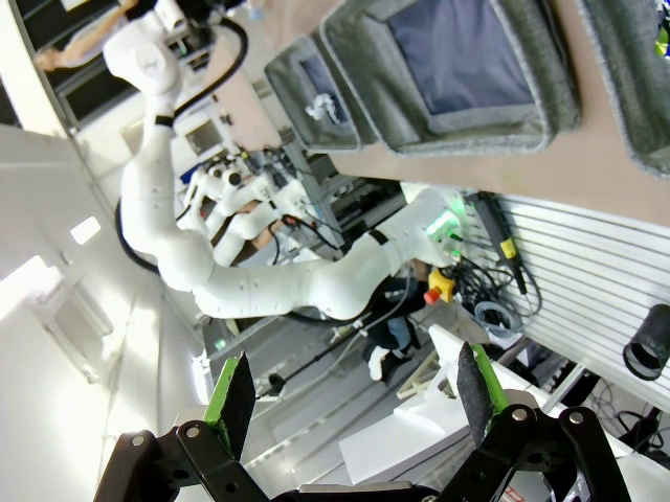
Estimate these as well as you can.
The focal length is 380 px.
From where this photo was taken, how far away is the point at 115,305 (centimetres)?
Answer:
359 centimetres, roughly.
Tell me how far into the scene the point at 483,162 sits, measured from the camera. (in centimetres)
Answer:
I'd say 49 centimetres.
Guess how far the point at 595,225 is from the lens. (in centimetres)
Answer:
Its depth is about 52 centimetres.
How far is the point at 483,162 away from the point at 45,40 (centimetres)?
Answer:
I'd say 549 centimetres.
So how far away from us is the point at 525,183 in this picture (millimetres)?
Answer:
It's 441 millimetres away.
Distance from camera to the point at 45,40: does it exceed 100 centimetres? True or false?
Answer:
True
